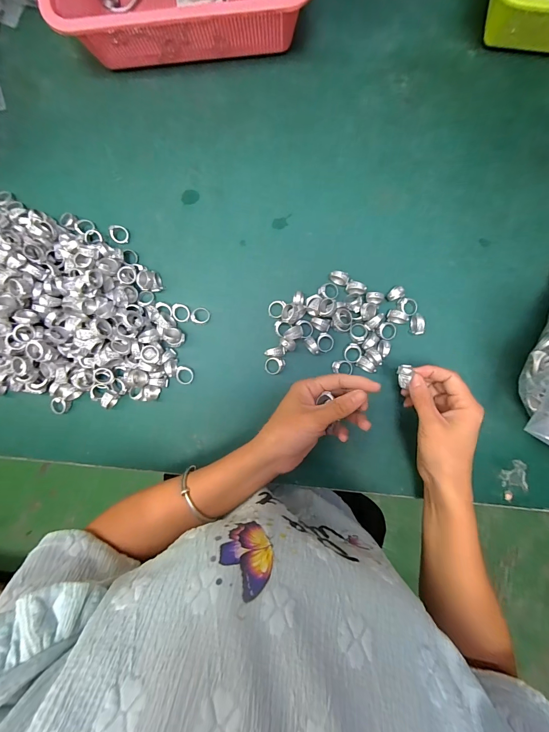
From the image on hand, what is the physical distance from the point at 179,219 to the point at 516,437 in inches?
19.04

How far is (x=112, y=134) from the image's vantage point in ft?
1.380

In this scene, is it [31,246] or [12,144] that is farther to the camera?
[12,144]

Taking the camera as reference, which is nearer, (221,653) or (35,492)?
(221,653)

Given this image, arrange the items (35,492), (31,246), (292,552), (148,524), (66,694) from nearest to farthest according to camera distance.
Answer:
(66,694)
(292,552)
(148,524)
(31,246)
(35,492)

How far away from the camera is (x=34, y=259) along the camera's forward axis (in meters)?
0.366

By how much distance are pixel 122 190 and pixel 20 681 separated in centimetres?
47.0

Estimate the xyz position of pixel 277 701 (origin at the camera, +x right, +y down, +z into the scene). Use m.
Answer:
(0.001, 0.169, 0.161)

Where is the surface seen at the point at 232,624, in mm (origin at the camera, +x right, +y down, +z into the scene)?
(-24, 145, 180)

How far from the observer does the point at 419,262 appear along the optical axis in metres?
0.389

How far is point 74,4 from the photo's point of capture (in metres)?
0.375

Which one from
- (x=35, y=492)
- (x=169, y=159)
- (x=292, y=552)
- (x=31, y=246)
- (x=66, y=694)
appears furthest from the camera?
(x=35, y=492)

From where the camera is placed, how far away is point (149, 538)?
307 mm

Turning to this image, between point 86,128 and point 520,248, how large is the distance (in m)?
0.571

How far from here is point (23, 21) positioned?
42.9 centimetres

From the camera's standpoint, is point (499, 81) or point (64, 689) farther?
point (499, 81)

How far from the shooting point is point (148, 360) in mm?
366

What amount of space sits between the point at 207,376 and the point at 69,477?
1.077 metres

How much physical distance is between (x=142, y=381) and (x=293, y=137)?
358 millimetres

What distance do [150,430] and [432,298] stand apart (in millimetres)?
378

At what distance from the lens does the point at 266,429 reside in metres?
0.305

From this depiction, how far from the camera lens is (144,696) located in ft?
0.513

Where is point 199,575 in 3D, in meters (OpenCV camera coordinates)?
(-0.047, 0.132, 0.202)
